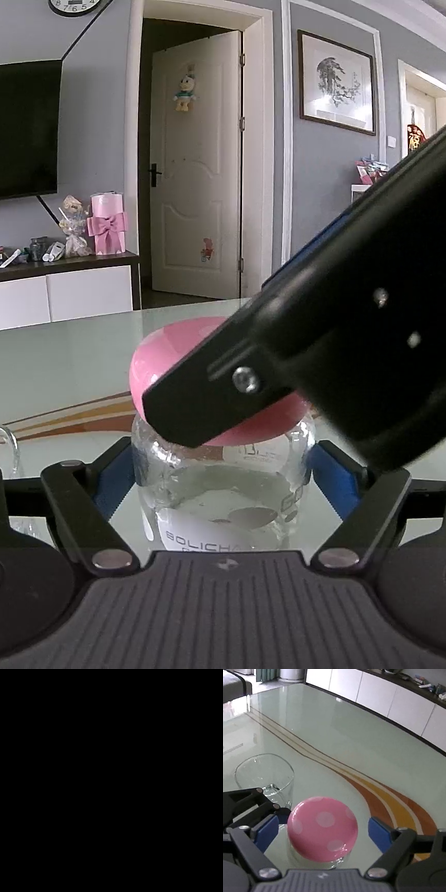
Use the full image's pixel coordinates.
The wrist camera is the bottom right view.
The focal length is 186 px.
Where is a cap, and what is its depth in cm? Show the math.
Pixel: (323, 832)
Opposite edges: (287, 829), (357, 829)
Span in the image = 357 - 287 = 70 px
Physical span ≈ 5.4 cm
Distance = focal length * physical span / span in the image = 186 * 5.4 / 70 = 14.3 cm
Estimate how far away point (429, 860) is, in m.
0.059
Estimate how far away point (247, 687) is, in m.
1.078
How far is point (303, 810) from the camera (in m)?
0.140
